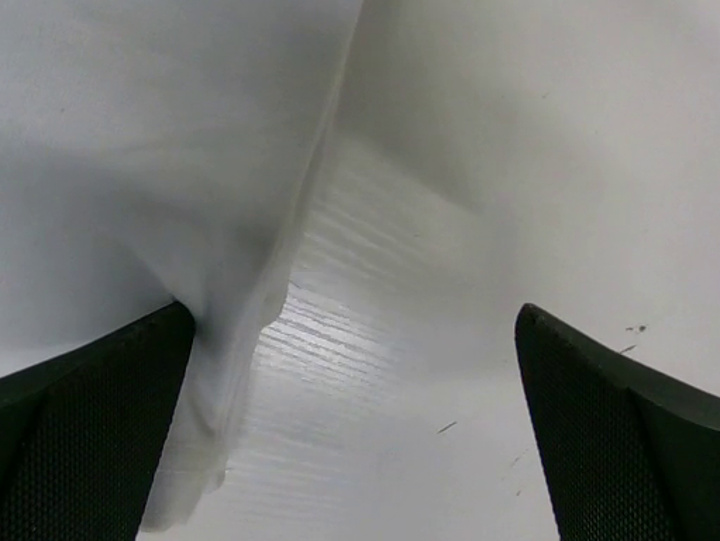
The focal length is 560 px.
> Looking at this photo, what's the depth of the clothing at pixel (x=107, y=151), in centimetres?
12.8
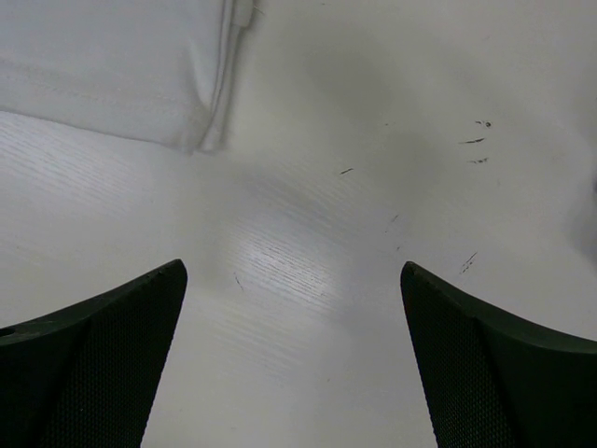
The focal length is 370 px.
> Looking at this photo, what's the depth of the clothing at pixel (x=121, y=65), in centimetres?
17.3
